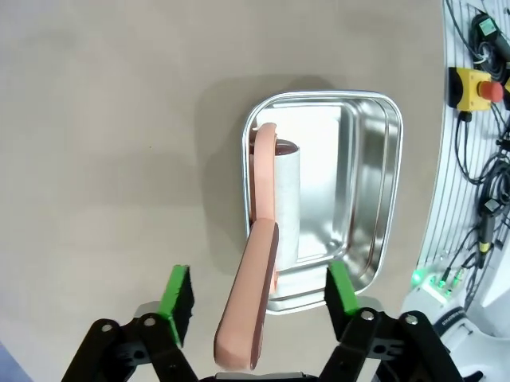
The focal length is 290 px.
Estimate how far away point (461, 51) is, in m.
0.41
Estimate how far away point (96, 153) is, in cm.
20.9
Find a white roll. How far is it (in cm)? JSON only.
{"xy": [288, 192], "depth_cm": 21.0}
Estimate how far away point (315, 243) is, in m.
0.29
